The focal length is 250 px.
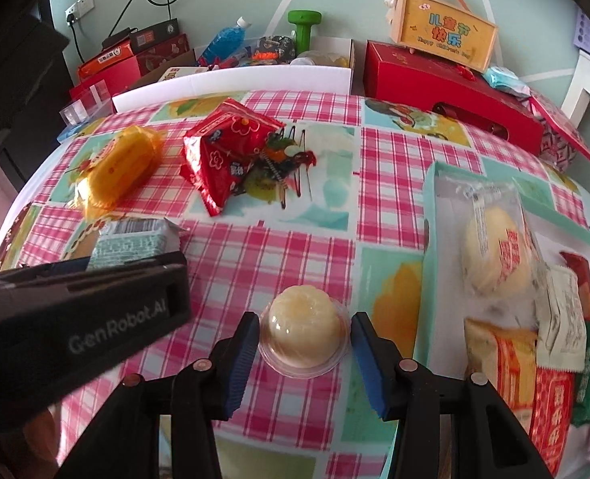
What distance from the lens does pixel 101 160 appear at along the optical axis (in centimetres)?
15.2

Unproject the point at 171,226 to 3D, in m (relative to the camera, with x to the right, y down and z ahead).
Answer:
(-0.076, -0.009, 0.139)

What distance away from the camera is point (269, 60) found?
40.9 cm

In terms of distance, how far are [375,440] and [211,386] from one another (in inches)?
3.41

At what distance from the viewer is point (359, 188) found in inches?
7.03

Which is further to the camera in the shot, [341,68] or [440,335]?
[341,68]

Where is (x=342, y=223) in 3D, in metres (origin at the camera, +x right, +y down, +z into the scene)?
(0.031, -0.010, 0.162)

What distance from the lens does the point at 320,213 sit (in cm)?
16.7

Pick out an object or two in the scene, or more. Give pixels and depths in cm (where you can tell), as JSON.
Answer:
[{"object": "pale jelly cup", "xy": [302, 337], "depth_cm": 10.1}, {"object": "teal tray", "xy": [429, 212], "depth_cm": 14.0}, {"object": "clear-wrapped bun", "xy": [495, 248]}]

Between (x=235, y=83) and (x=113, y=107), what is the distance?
0.271 meters

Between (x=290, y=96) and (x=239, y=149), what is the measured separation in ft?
0.442

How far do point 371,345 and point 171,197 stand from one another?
0.587 feet

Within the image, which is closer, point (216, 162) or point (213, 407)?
point (213, 407)

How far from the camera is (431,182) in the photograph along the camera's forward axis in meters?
0.143

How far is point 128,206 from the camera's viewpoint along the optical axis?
0.591 feet

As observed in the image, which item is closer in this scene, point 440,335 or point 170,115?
point 440,335

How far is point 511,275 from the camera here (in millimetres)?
82

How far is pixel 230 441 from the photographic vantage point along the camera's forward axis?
0.088m
